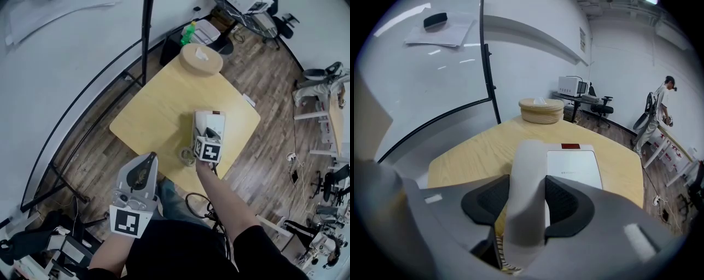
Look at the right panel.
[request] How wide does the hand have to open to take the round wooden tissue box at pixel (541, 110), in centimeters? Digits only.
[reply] 8.7
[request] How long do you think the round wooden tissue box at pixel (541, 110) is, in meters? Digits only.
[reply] 0.188
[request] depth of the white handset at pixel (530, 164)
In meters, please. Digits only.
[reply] 0.107
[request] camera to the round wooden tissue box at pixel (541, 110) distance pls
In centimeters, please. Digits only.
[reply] 32.0
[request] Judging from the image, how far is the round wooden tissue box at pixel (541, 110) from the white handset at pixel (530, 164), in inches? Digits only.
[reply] 10.3
